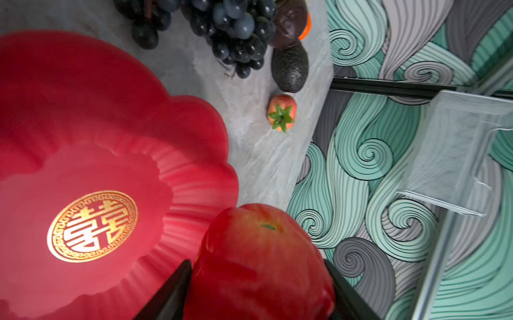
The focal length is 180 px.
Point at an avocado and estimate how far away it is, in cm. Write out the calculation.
Position in the image: (289, 63)
Opposite edges: (271, 66), (308, 66)
Apparent size = 308 − 271 = 37 px
True size ≈ 6.0 cm
Distance = focal length × true size ÷ apparent size = 180 × 6.0 ÷ 37 = 29.2 cm
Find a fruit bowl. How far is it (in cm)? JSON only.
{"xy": [118, 178], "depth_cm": 16.0}
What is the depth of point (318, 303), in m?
0.067
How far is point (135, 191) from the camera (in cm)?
17.6
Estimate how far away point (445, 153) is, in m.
0.450
